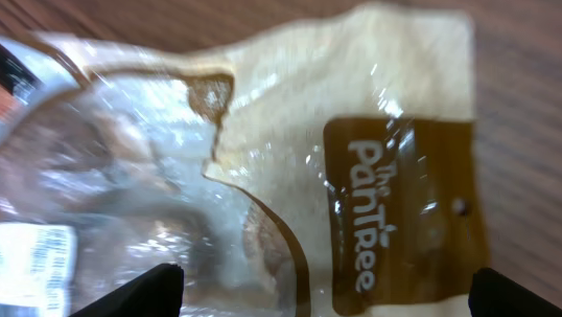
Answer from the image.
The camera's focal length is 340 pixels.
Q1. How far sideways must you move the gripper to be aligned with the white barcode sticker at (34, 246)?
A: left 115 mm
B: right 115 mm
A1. A: left 115 mm

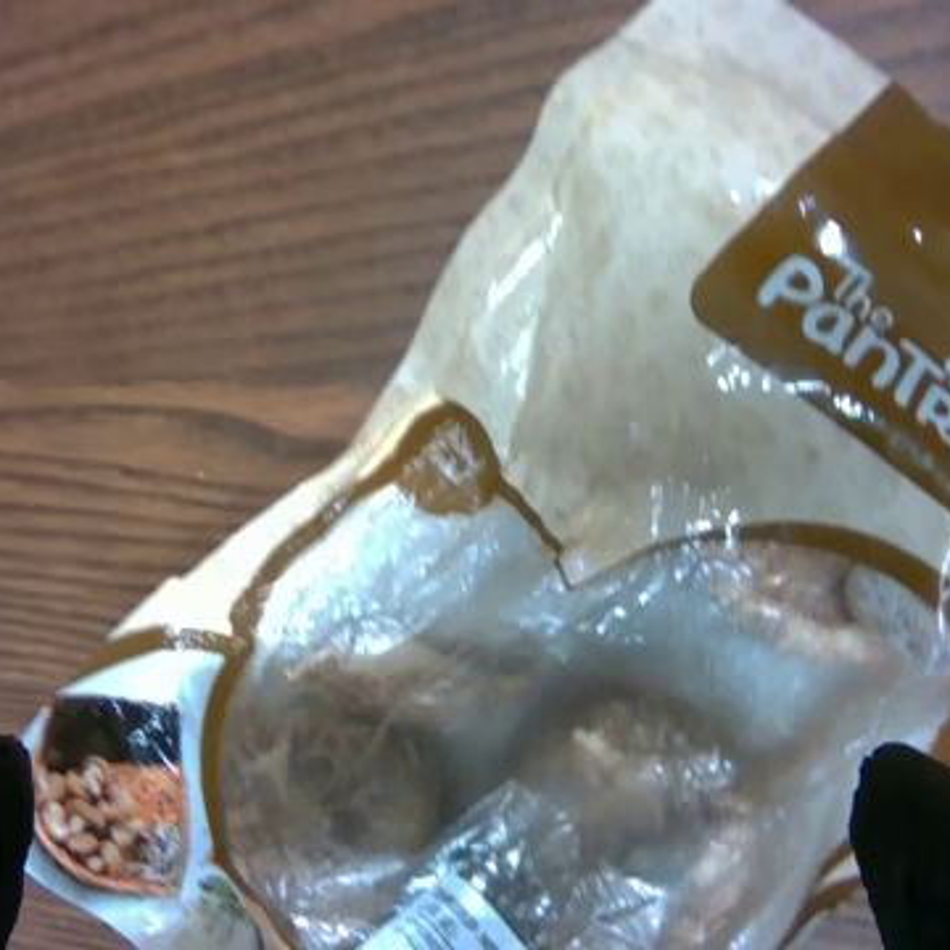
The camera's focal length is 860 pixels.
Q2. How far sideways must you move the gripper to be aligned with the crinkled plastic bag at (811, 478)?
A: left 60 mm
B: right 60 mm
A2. B: right 60 mm

